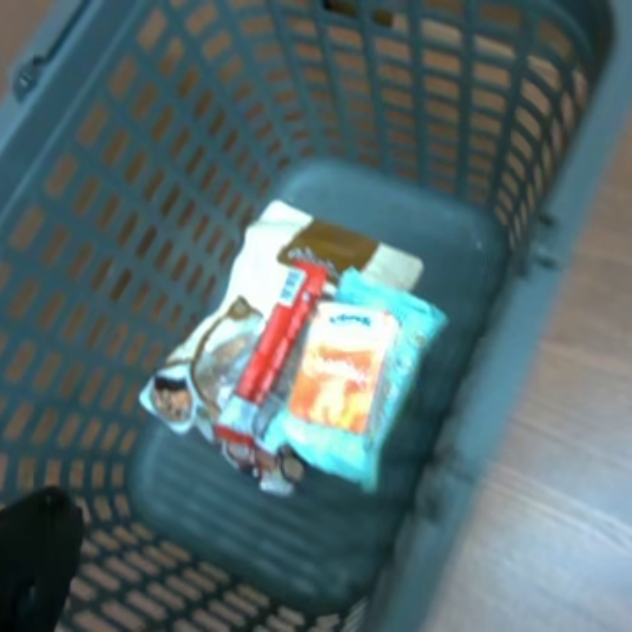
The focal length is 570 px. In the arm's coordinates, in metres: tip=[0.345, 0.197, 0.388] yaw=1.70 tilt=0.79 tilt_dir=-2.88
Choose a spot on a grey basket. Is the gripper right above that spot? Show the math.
Grey basket: pixel (418, 116)
Where the gripper would land: (434, 510)
Offset right in the image ≈ 0.001 m
Offset up in the image ≈ 0.279 m
Image right, in the arm's axes = (cos(yaw), sin(yaw)) = (cos(1.70), sin(1.70)) = (-0.129, 0.992)
Image up, in the arm's axes = (-sin(yaw), cos(yaw)) = (-0.992, -0.129)
Move = offset right × image right + offset up × image up = 0.001 × (-0.129, 0.992) + 0.279 × (-0.992, -0.129) = (-0.277, -0.035) m
New position = tip + move = (0.345, 0.197) + (-0.277, -0.035) = (0.068, 0.162) m
Distance to move = √((-0.277)² + (-0.035)²) = 0.279 m
Lined up (within 0.02 m)? 0.279 ≥ 0.02, so no
